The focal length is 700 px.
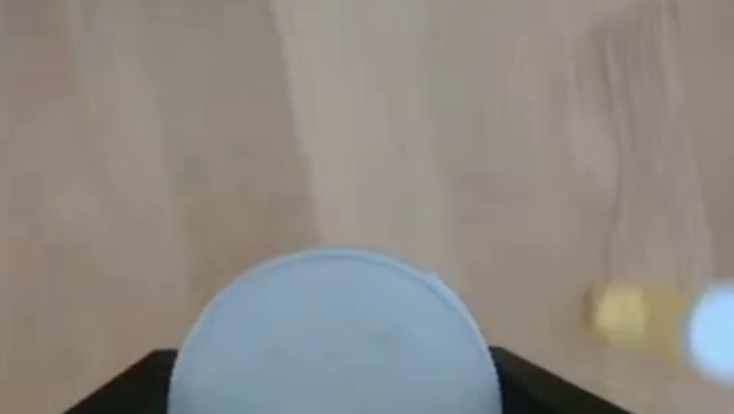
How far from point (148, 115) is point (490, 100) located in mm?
122

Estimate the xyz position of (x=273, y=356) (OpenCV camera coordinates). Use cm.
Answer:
(-1.2, 1.9, 8.8)

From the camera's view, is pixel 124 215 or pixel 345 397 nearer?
pixel 345 397

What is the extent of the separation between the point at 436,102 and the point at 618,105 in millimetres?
67

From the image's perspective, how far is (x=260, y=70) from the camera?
0.815 feet

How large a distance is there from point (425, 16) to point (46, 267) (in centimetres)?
16.1

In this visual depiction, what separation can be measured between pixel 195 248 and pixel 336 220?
0.166 ft

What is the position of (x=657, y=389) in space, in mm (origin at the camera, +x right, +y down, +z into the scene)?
(104, 67, 269)

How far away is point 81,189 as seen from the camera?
234mm

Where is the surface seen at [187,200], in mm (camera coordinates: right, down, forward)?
(-63, -2, 241)

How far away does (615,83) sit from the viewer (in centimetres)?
27.3

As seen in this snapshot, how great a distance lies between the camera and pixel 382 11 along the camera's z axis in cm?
25.8

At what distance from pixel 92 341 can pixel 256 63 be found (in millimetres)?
113

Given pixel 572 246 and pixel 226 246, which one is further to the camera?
pixel 572 246

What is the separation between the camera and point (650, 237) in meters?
0.272

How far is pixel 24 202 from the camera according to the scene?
0.229 m

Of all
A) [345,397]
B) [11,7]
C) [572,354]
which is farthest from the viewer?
[572,354]

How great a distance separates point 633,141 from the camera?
273mm

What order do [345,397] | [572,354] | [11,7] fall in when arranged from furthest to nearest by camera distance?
[572,354] → [11,7] → [345,397]

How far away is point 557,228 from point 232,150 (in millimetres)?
120

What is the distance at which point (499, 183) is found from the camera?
0.263 m

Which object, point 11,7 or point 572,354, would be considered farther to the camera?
point 572,354

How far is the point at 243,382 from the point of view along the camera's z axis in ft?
0.287
